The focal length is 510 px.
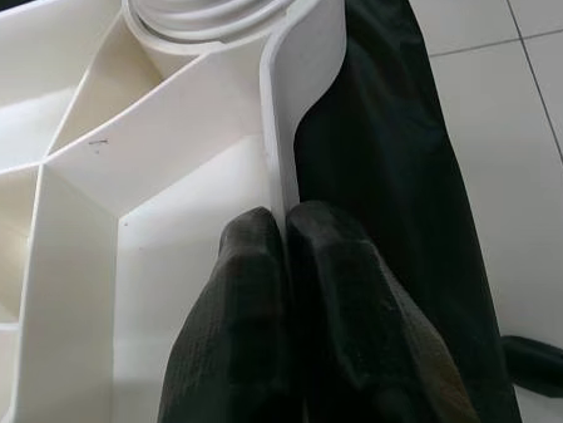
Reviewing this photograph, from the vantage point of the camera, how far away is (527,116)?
84.9 centimetres

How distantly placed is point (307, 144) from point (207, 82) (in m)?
0.031

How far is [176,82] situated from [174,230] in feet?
0.144

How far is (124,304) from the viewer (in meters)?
0.139

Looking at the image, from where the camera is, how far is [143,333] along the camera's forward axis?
13.3 centimetres

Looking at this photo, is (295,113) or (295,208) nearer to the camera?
(295,208)

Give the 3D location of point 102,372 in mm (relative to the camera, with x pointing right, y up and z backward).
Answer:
(-45, -40, -128)

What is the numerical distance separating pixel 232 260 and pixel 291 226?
17 mm

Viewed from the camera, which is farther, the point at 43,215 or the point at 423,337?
the point at 43,215

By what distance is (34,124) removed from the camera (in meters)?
0.177

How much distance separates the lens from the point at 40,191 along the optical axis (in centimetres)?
12.2

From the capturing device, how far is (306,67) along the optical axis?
0.121 meters

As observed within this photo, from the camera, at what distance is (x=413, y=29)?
0.156 meters

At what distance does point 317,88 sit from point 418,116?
3.1 cm

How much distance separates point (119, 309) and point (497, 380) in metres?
0.094

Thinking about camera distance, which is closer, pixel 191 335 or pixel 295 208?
pixel 191 335

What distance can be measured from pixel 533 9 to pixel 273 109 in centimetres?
94.0

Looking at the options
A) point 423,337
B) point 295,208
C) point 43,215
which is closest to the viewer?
point 423,337

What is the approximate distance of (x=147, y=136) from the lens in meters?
0.129

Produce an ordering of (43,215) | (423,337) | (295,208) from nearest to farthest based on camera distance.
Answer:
(423,337), (295,208), (43,215)

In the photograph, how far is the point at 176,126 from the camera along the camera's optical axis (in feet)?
0.425

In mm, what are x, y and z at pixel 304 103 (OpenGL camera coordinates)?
(6, 27, -130)

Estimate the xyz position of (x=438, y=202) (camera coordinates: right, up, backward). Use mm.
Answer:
(40, 2, -134)
